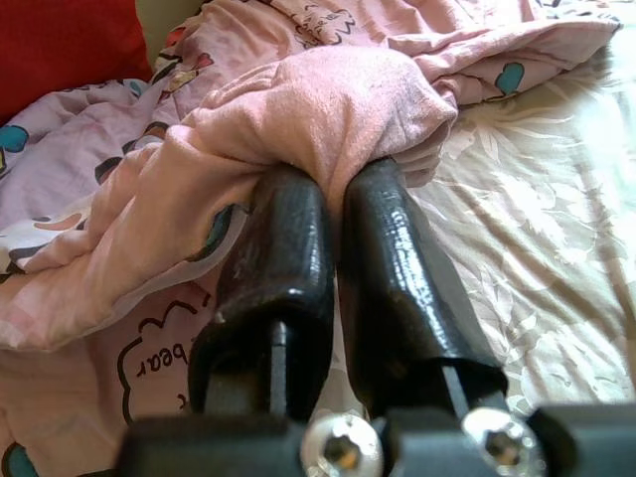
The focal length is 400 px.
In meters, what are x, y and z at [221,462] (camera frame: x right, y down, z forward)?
(-0.012, 0.030, 0.052)

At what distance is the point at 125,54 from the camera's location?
630mm

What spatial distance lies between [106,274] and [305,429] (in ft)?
0.56

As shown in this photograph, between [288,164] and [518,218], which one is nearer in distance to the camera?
[288,164]

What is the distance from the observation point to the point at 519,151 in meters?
0.48

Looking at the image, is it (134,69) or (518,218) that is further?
(134,69)

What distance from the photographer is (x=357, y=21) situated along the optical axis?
62.5 cm

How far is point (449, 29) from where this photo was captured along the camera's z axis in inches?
22.56

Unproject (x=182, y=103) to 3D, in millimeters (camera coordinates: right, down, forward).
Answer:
(-178, -178, 542)

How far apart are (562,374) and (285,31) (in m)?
0.58

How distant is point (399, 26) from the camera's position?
24.08 inches

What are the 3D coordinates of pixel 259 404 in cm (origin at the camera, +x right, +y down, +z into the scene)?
(-1.0, 3.2, 7.5)

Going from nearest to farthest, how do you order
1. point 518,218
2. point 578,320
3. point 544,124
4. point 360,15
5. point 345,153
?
1. point 345,153
2. point 578,320
3. point 518,218
4. point 544,124
5. point 360,15

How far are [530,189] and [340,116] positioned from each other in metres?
0.45

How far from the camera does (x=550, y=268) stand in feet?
1.28

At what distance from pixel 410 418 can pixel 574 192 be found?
1.563 feet

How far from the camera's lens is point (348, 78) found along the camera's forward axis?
0.08 meters

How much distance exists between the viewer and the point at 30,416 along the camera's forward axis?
279 mm

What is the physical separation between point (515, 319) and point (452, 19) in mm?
452

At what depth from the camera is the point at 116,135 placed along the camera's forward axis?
0.50 meters

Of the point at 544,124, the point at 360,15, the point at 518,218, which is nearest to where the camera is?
the point at 518,218

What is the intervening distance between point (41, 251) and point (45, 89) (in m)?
0.35

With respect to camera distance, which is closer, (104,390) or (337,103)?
(337,103)
